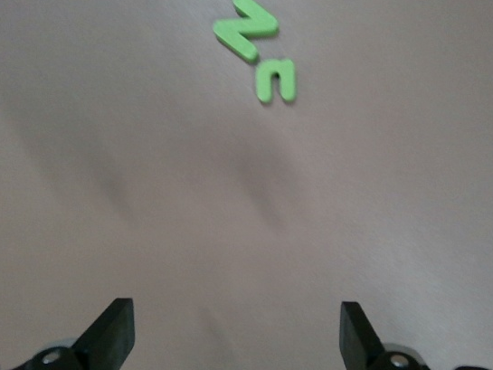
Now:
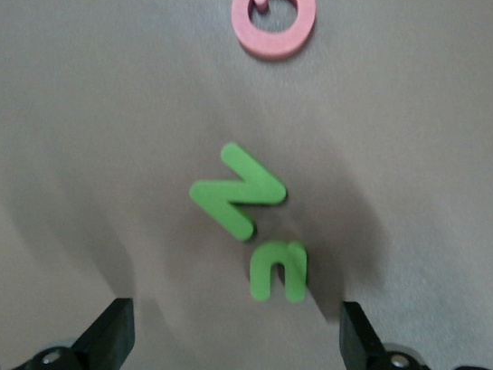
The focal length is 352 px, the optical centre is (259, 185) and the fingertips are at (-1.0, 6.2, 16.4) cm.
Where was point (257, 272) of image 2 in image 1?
[261, 79]
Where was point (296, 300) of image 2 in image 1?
[289, 97]
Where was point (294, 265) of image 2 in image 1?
[286, 72]
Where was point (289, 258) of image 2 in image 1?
[283, 68]
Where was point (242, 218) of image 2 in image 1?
[249, 43]
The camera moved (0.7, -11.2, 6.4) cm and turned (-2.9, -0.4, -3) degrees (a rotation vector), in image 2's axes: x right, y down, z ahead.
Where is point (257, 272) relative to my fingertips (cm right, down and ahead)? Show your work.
In image 1: (261, 79)
Lens distortion: small
With the camera's turn undone = (261, 79) rotated by (2.9, 0.4, 3) degrees = (270, 60)
Disparity in y = 60 - 272 = -212 px
Pixels from centre = 60 - 185 = -125 px
Depth = (focal length * move down - pixels from centre * move ahead) / disparity = (352 * (-11.2) - (-125) * 6.4) / (-212) = (-3942.4 - (-800)) / (-212) = -3142.4 / (-212) = 14.8 cm
Right of the camera = (x - centre x) * depth / focal length = (257 - 259) * 14.8 / 352 = -0.1 cm
Down from the camera = (y - centre y) * depth / focal length = (272 - 185) * 14.8 / 352 = 3.7 cm
Offset = (right, down, depth) - fingertips = (-0.1, 3.7, 14.8) - (-1.0, 6.2, 16.4) = (0.9, -2.5, -1.6) cm
Would the fingertips close on that exact spot? no
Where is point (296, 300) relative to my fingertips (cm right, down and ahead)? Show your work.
In image 1: (289, 97)
Lens distortion: small
With the camera's turn undone = (289, 97) rotated by (2.9, 0.4, 3) degrees = (297, 80)
Disparity in y = 80 - 300 = -220 px
Pixels from centre = 80 - 185 = -105 px
Depth = (focal length * move down - pixels from centre * move ahead) / disparity = (352 * (-11.2) - (-105) * 6.4) / (-220) = (-3942.4 - (-672)) / (-220) = -3270.4 / (-220) = 14.9 cm
Right of the camera = (x - centre x) * depth / focal length = (296 - 259) * 14.9 / 352 = 1.6 cm
Down from the camera = (y - centre y) * depth / focal length = (300 - 185) * 14.9 / 352 = 4.9 cm
Offset = (right, down, depth) - fingertips = (1.6, 4.9, 14.9) - (-1.0, 6.2, 16.4) = (2.6, -1.3, -1.5) cm
Would the fingertips close on that exact spot? maybe
